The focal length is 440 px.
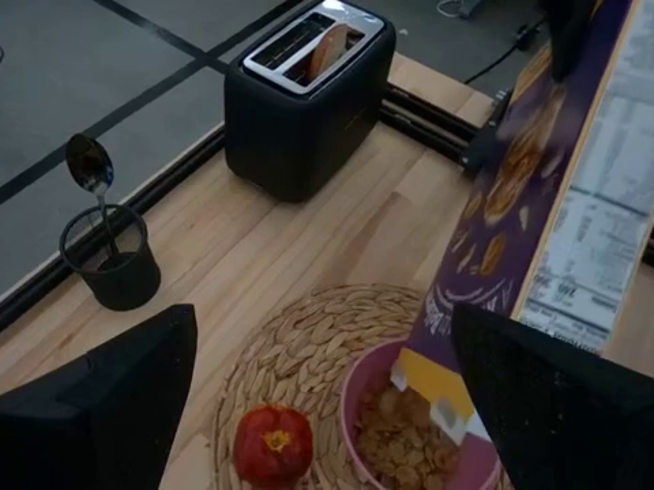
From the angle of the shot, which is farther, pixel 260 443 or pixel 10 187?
pixel 10 187

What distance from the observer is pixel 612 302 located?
0.774 ft

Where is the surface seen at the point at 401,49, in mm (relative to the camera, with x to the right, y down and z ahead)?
(360, -962, 2204)

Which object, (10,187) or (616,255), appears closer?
(616,255)

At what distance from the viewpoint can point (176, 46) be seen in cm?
201.9

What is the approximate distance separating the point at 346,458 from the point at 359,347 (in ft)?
0.392

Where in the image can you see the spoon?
[93, 166]

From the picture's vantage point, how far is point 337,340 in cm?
51.5

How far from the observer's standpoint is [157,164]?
1.637m

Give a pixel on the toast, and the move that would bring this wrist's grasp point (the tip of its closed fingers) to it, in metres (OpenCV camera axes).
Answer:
(329, 49), offset (0.000, -0.254, 0.420)

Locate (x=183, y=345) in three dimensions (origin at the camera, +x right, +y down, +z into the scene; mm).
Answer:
(-31, 21, 91)

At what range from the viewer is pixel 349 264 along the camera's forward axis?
1.911 feet

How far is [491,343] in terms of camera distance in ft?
0.302

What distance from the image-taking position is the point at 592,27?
319 millimetres

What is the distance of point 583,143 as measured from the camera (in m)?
0.253

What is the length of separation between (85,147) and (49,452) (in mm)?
448

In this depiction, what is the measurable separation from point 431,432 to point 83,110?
1860 millimetres

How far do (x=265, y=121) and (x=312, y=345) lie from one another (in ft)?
0.868

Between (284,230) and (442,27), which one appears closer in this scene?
(284,230)
